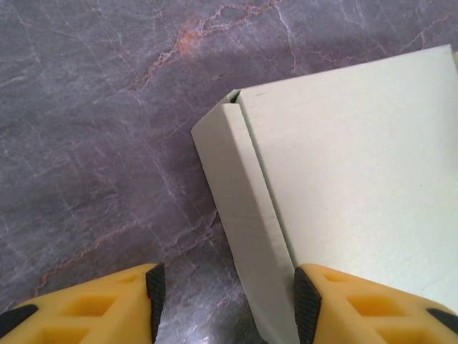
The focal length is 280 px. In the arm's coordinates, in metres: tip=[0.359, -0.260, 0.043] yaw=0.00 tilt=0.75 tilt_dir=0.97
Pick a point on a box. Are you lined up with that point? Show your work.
Box: pixel (331, 166)
Going straight down, the gripper lands at: (196, 262)
Offset right in the image: about 0.039 m
Offset up in the image: about 0.038 m
Image right, in the arm's axes = (cos(yaw), sin(yaw)) = (cos(0.00), sin(0.00)) = (1.000, 0.000)
Image up, in the arm's axes = (-sin(yaw), cos(yaw)) = (0.000, 1.000)
Move = offset right * image right + offset up * image up = 0.039 * (1.000, 0.000) + 0.038 * (0.000, 1.000) = (0.039, 0.038) m
Target = tip + move = (0.359, -0.260) + (0.039, 0.038) = (0.398, -0.222) m
Length of the move = sqrt(0.039^2 + 0.038^2) = 0.054 m
Lined up (within 0.02 m)? 0.054 >= 0.02, so no
